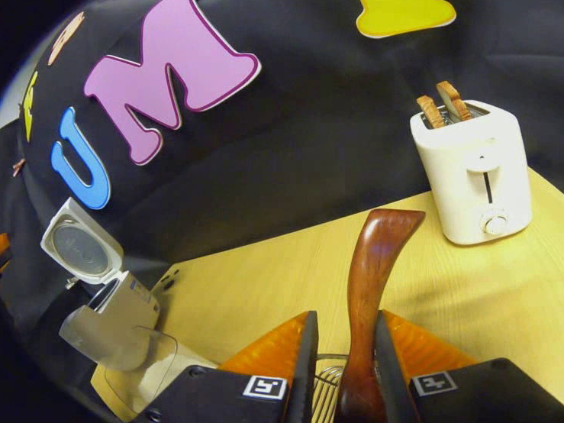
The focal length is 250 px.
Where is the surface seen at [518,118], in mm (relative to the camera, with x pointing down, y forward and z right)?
(-173, 219, 361)

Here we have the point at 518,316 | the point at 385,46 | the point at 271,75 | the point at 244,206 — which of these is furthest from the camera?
the point at 244,206

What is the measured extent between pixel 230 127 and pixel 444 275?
40.6 centimetres

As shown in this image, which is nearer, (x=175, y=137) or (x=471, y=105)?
(x=471, y=105)

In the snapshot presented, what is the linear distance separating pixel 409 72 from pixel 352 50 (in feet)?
0.305

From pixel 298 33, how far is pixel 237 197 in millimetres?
371

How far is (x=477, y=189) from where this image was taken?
0.178 m

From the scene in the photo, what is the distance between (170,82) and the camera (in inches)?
13.24

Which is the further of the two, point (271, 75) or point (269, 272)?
point (269, 272)

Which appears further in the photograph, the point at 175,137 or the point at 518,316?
the point at 175,137

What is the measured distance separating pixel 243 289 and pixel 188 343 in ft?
0.596

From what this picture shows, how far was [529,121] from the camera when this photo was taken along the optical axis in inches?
8.09

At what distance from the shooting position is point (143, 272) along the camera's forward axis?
0.773 metres

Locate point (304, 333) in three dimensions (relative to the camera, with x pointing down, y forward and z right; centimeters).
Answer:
(7.1, 11.1, 0.9)

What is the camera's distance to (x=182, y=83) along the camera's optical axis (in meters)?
0.336

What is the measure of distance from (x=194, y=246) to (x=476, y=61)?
81.4 centimetres

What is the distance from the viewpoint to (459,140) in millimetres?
168

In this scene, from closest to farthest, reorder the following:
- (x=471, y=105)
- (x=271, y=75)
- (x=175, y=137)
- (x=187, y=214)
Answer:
(x=471, y=105) → (x=271, y=75) → (x=175, y=137) → (x=187, y=214)

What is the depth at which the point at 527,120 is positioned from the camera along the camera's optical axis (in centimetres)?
20.7

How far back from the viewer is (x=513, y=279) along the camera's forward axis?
15.4 cm

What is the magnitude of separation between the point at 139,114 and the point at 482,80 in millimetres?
610

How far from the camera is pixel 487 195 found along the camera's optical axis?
17.5 cm

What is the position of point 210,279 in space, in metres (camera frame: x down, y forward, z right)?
(0.194, 0.593, -0.192)
